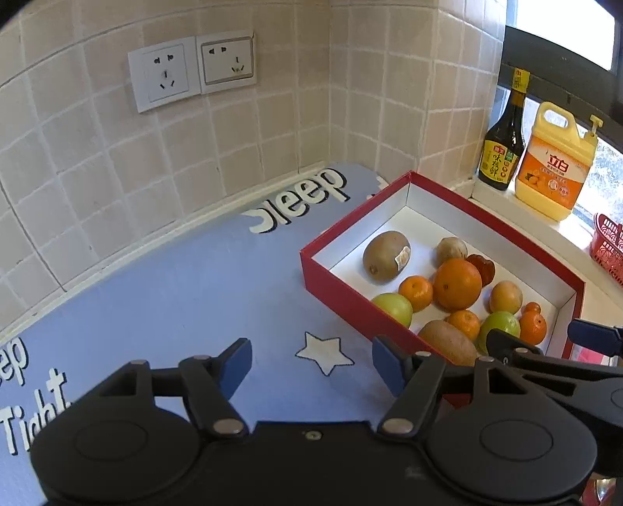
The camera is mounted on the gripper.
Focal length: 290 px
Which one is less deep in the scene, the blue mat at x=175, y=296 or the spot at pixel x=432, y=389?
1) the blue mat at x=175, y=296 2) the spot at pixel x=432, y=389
2
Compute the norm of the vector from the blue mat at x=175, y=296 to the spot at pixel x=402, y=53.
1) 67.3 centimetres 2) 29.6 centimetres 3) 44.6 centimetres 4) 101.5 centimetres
3
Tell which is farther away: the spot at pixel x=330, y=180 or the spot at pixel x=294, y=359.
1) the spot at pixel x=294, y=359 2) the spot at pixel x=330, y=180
2
